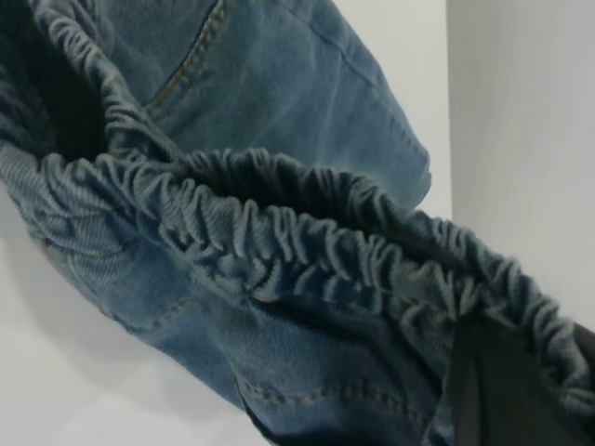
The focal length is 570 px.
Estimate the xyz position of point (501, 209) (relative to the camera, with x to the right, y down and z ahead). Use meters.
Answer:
(0.290, -0.030, 0.840)

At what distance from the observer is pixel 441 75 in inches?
22.82

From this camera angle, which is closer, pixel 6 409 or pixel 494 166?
pixel 6 409

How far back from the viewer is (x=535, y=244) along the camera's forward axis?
0.855 metres

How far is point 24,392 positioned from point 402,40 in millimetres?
380

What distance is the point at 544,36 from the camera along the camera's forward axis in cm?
60.3

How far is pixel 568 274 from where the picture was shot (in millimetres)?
873

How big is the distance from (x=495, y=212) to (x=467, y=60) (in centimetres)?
27.3

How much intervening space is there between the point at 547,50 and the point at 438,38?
153mm

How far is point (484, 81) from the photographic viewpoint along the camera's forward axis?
0.680 meters

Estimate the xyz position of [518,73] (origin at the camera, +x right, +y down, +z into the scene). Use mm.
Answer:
(243, -178, 653)

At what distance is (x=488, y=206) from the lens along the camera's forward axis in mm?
848

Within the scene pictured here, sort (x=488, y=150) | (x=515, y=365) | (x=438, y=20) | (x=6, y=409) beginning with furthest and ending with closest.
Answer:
(x=488, y=150) → (x=438, y=20) → (x=6, y=409) → (x=515, y=365)

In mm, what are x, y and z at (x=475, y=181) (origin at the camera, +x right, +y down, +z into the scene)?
(246, -69, 822)

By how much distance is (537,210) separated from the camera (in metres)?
0.805

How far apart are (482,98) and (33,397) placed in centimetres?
60.0

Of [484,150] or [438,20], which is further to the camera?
[484,150]

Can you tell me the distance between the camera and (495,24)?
61.0 centimetres

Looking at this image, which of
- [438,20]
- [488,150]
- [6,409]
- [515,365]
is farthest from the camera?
[488,150]

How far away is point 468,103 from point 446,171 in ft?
0.299

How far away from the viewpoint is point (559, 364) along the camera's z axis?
0.345 feet

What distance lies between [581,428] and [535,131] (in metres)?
0.677

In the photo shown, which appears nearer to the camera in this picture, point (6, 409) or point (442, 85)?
point (6, 409)
